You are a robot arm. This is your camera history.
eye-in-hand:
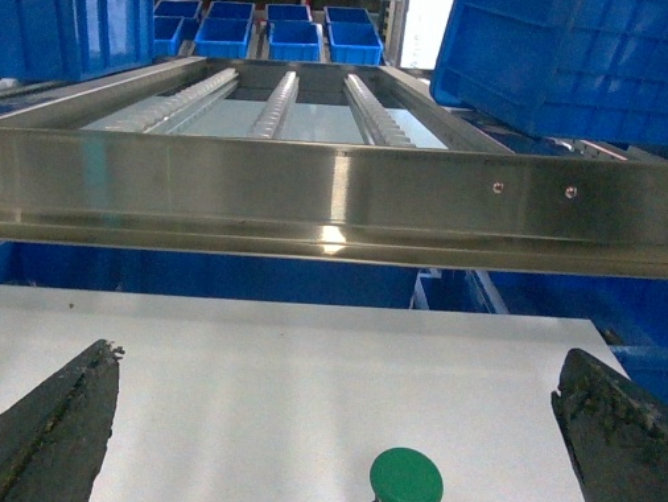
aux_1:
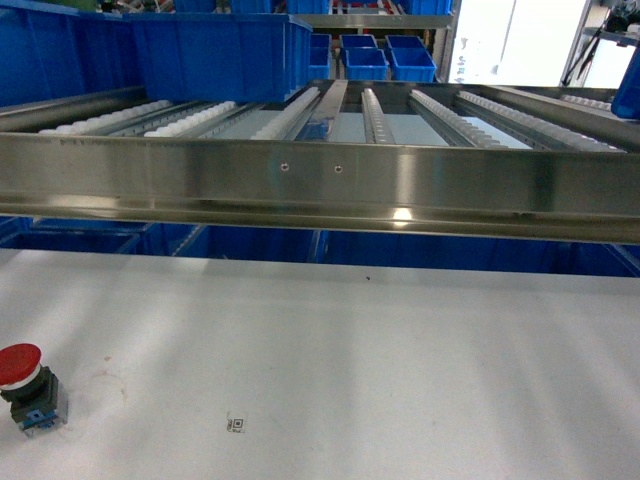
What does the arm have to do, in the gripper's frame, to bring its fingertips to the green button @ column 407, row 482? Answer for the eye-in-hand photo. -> 5.1 centimetres right, 17.4 centimetres down, 9.6 centimetres forward
